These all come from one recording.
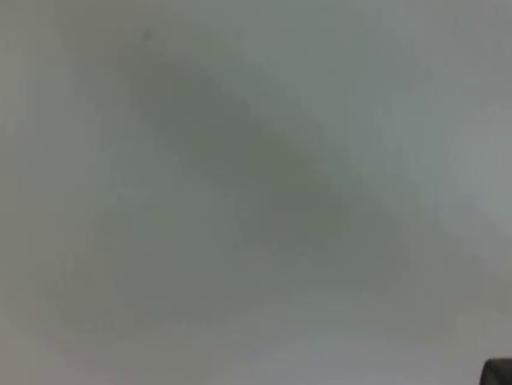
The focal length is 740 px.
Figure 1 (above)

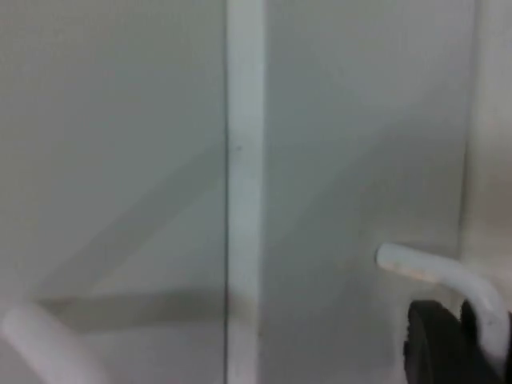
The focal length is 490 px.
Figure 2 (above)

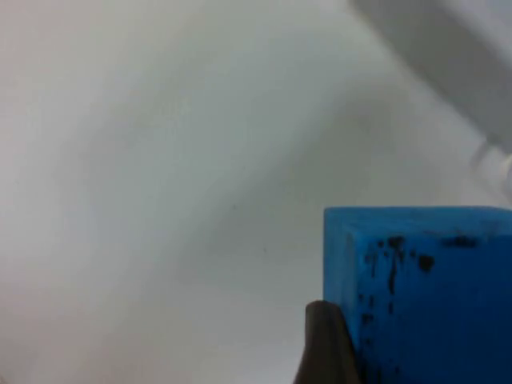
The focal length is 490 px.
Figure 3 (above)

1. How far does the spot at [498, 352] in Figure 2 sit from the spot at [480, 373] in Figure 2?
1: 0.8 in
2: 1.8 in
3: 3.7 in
1
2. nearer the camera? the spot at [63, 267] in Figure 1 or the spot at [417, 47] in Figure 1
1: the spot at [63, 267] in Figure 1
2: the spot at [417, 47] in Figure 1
2
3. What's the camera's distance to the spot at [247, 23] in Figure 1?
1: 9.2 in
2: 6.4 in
1
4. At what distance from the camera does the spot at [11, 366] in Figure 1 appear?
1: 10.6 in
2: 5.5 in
1
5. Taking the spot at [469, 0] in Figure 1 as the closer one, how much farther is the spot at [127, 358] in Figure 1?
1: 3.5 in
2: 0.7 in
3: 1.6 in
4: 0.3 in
3
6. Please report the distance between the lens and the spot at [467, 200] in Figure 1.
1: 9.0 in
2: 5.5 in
1
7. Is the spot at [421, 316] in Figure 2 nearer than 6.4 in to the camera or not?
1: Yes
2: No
1
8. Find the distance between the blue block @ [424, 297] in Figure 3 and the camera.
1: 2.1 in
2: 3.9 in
2
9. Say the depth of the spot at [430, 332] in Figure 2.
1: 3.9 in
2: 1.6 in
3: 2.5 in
1
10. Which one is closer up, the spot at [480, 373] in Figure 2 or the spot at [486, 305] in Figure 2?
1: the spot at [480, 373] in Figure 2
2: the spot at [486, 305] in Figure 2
1
